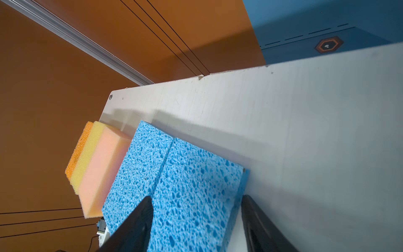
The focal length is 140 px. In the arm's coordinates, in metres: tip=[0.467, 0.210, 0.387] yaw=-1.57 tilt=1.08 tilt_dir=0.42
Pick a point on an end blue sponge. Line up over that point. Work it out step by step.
End blue sponge: at (203, 170)
Spot straight below the gripper: (205, 202)
Offset right in the picture ≈ -0.001 m
Offset up in the picture ≈ 0.021 m
Picture right, in the arm's axes = (cos(yaw), sin(yaw)) = (cos(-1.57), sin(-1.57)) = (0.001, -1.000)
Picture up, in the arm's axes = (-sin(yaw), cos(yaw)) = (1.000, 0.001)
Move = offset right × picture right + offset up × picture up = -0.001 × (0.001, -1.000) + 0.021 × (1.000, 0.001) = (0.021, 0.001) m
Goal = tip + move = (0.467, 0.210) + (0.021, 0.001) = (0.488, 0.211) m
Distance to move = √(0.021² + 0.001²) = 0.021 m
Lined up before moving (within 0.02 m)? 0.021 ≥ 0.02, so no
